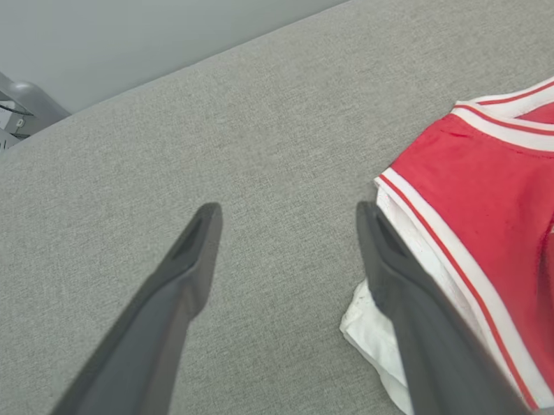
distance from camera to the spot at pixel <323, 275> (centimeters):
23
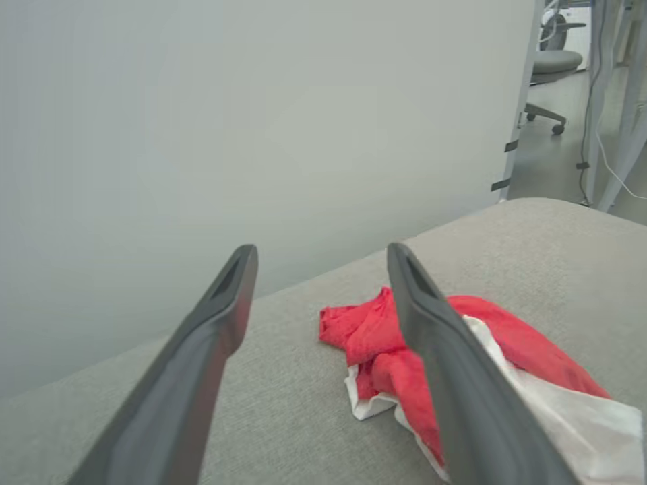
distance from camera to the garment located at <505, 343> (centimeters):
27
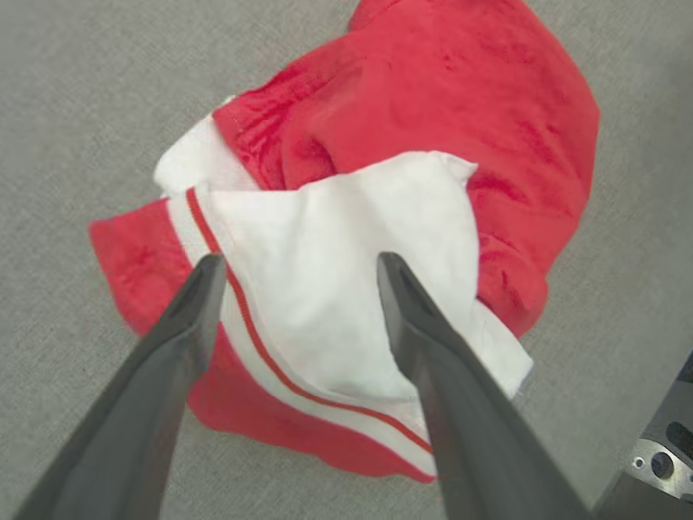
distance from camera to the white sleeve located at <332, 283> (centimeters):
13
